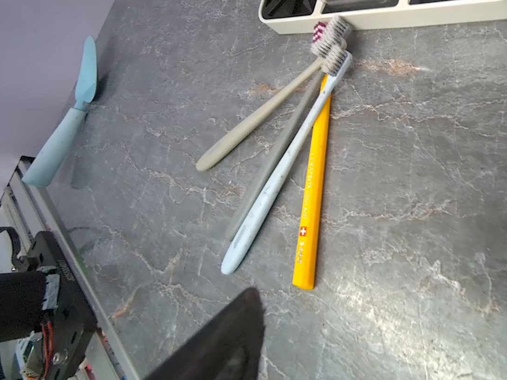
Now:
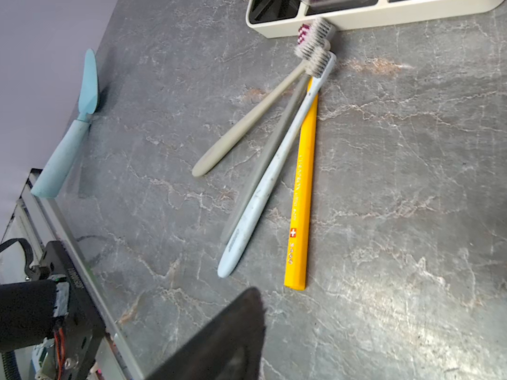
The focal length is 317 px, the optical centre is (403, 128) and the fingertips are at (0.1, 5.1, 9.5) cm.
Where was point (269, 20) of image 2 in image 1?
[282, 16]
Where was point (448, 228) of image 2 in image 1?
[465, 232]
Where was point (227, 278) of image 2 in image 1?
[231, 275]
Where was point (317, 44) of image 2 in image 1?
[334, 43]
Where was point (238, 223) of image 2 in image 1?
[245, 219]
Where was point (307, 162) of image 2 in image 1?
[319, 161]
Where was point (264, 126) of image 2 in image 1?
[274, 122]
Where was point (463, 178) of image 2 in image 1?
[480, 183]
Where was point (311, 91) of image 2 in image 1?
[326, 90]
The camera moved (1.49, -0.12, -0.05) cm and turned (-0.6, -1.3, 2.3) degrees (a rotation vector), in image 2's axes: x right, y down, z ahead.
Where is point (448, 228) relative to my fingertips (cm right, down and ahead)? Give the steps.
Match in image 1: (465, 232)
Lens distortion: small
Corrected for the turn = (465, 232) rotated by (0.6, 1.3, -2.3) degrees = (476, 226)
Parallax in x = 476 - 448 = 28 px
Pixels from centre = 476 - 403 = 73 px
Depth = (focal length · move right - pixels from centre · move ahead) / parallax = (317 · 1.49 - 73 · (-0.05)) / 28 = (472.33 - (-3.65)) / 28 = 475.98 / 28 = 17.0 cm
Right of the camera ≈ 2.5 cm
Down from the camera ≈ 5.0 cm
Offset = (right, down, depth) - fingertips = (2.5, 5.0, 17.0) - (0.1, 5.1, 9.5) = (2.4, -0.1, 7.5) cm
Between the fingers? no
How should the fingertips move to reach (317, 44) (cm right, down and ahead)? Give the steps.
Match in image 1: (334, 43)
Lens distortion: small
Corrected for the turn = (334, 43) rotated by (0.6, 1.3, -2.3) degrees = (338, 43)
Parallax in x = 338 - 317 = 21 px
Pixels from centre = 338 - 403 = -65 px
Depth = (focal length · move right - pixels from centre · move ahead) / parallax = (317 · 1.49 - (-65) · (-0.05)) / 21 = (472.33 - 3.25) / 21 = 469.08 / 21 = 22.3 cm
Right of the camera ≈ -6.1 cm
Down from the camera ≈ -5.5 cm
Offset = (right, down, depth) - fingertips = (-6.1, -5.5, 22.3) - (0.1, 5.1, 9.5) = (-6.2, -10.6, 12.8) cm
Between the fingers? no
